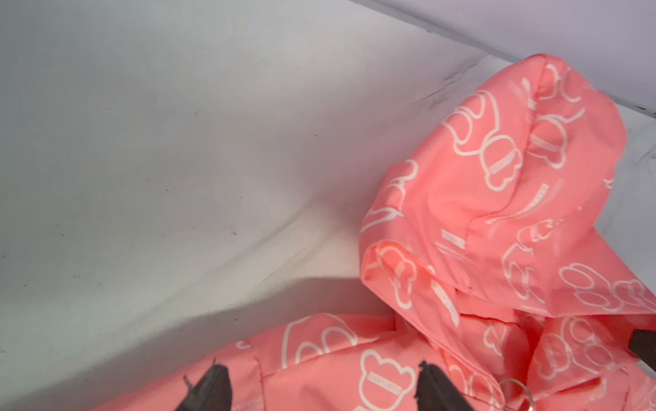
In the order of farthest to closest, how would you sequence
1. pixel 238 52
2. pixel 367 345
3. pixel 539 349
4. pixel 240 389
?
1. pixel 539 349
2. pixel 238 52
3. pixel 367 345
4. pixel 240 389

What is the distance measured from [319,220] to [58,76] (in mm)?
153

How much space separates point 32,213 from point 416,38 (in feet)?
0.944

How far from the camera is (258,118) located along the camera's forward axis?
0.205 m

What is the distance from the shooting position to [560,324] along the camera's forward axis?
232 mm

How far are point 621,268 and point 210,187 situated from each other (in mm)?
298

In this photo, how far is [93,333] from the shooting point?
14.9cm

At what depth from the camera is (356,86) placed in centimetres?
24.5

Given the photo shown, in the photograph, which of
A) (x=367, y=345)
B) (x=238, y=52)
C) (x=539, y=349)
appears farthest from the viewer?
(x=539, y=349)

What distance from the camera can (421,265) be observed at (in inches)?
6.84

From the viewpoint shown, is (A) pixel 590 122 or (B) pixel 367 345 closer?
(B) pixel 367 345

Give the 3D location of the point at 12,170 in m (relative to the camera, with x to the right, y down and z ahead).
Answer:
(-0.142, -0.015, 0.148)

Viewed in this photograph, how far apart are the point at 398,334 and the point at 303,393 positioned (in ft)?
0.201

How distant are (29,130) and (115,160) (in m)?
0.037

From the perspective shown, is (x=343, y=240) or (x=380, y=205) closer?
(x=380, y=205)

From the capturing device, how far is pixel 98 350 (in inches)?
5.84

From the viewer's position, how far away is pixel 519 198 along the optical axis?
212 millimetres

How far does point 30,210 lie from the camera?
14.8cm

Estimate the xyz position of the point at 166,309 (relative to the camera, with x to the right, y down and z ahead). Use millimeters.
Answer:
(-79, 47, 163)

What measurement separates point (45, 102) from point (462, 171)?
222 millimetres

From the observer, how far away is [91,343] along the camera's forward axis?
0.485 ft

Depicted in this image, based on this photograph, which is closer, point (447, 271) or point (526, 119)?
point (447, 271)

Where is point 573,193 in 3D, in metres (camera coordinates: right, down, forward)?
(0.163, -0.007, 0.214)
